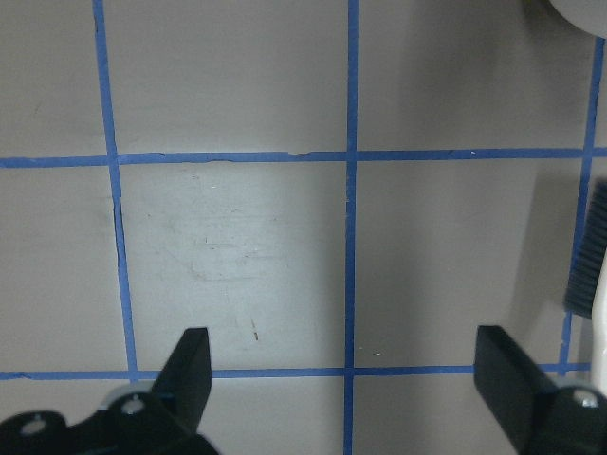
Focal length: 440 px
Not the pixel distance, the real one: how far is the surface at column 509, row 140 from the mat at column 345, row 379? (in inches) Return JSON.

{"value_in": 12.1}

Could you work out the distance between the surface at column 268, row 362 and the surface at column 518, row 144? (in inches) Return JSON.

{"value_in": 13.7}

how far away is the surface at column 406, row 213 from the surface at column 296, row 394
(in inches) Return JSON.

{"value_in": 9.3}

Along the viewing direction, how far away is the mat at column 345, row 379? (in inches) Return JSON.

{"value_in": 19.5}

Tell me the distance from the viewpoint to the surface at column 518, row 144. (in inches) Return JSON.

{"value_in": 17.6}

